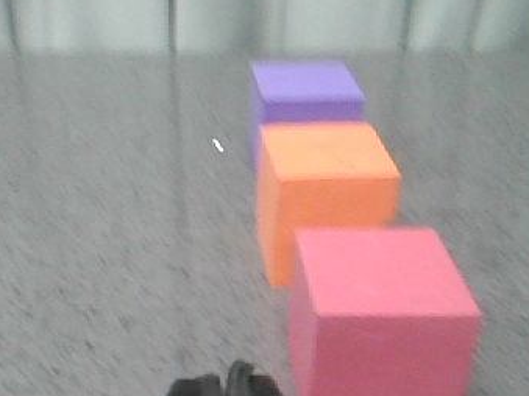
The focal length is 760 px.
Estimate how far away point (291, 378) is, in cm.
33.4
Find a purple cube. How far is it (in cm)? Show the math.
Position in the image: (291, 91)
Edges: (253, 113), (362, 113)
Apparent size = 362 - 253 = 109 px
Actual size ≈ 6.6 cm
Distance from the camera = focal length · actual size / apparent size = 760 · 6.6 / 109 = 46.0 cm
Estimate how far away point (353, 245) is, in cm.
31.0
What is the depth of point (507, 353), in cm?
34.9
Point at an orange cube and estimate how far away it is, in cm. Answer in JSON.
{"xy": [330, 175], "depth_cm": 36.0}
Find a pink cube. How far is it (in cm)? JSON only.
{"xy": [384, 312], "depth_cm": 27.3}
